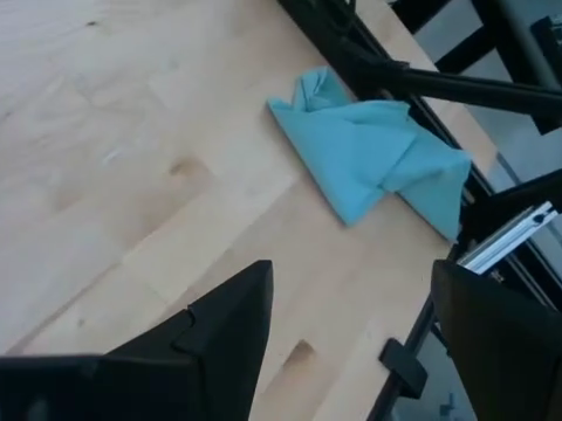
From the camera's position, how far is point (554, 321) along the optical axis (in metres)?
0.063

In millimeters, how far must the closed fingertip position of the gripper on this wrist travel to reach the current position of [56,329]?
211

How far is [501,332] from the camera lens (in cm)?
6.8

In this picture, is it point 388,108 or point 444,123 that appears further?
point 444,123

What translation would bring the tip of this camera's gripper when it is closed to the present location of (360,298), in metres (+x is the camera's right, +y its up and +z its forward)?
(0.053, -0.063, 0.242)

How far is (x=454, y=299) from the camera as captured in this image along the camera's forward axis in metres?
0.086

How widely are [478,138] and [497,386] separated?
0.507 metres

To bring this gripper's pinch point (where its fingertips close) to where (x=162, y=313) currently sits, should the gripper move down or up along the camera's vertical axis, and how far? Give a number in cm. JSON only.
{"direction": "down", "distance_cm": 5.1}

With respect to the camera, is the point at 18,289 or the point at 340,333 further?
the point at 340,333

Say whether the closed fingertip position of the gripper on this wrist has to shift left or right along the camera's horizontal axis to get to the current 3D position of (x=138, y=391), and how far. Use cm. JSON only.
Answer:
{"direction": "left", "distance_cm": 3.8}

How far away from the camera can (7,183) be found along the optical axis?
255 mm

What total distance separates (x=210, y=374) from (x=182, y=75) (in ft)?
1.048

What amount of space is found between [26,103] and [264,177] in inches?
6.97

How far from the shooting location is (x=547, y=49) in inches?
22.80

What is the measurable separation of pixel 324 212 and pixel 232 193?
0.093 m

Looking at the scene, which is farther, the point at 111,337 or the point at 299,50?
the point at 299,50

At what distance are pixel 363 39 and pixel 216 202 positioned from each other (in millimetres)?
269

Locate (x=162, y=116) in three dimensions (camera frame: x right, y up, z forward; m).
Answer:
(-0.095, 0.076, 0.318)

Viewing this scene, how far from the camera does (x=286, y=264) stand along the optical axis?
32.6cm

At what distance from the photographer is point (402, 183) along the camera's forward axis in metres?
0.369

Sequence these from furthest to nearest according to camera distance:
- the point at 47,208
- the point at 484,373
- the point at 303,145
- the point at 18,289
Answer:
1. the point at 303,145
2. the point at 47,208
3. the point at 18,289
4. the point at 484,373

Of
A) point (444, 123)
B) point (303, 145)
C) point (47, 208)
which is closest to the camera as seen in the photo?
point (47, 208)

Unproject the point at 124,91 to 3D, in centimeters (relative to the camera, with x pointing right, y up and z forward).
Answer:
(-12.1, 9.3, 31.0)

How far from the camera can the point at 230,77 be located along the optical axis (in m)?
0.363

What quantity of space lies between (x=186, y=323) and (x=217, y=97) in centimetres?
30.7

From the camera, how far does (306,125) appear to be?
13.89 inches

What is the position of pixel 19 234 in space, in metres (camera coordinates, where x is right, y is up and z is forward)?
(-0.159, -0.015, 0.248)
